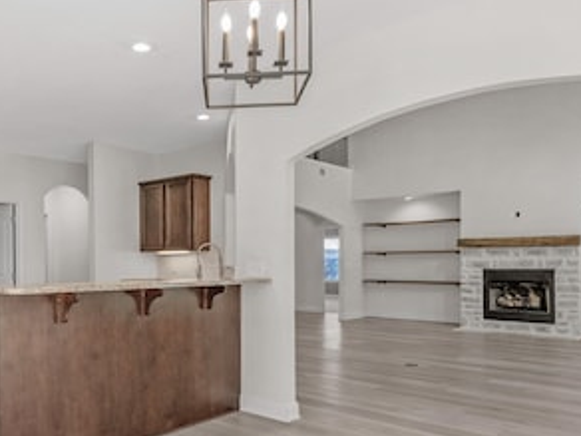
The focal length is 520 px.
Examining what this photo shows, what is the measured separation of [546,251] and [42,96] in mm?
7949

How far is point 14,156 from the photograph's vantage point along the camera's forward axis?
6537 mm

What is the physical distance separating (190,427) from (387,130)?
8.33 metres

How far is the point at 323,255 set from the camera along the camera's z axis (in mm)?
12349

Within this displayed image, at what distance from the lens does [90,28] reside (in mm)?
3421

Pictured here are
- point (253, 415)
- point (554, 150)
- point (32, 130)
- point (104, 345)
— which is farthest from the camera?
point (554, 150)

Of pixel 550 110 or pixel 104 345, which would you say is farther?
pixel 550 110

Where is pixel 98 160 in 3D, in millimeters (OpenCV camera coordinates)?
(-2505, -747, 6495)

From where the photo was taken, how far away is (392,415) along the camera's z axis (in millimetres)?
4291

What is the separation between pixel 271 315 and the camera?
417cm

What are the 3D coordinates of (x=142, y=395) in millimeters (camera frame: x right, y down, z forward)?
(-1033, 1234, 3424)

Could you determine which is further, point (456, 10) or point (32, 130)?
point (32, 130)

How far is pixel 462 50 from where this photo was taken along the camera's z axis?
3569mm

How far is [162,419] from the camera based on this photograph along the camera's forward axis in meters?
3.55

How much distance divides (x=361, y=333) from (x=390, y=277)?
8.43ft

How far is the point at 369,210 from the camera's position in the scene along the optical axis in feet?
37.8

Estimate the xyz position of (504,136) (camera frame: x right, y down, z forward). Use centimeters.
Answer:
(342, -131, 994)

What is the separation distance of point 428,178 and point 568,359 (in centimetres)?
430

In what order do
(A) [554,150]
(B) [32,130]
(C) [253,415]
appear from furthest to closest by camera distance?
(A) [554,150] → (B) [32,130] → (C) [253,415]

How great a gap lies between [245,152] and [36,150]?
12.4ft

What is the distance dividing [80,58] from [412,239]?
8400mm

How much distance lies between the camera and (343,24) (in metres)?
3.76

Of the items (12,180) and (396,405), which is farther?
(12,180)
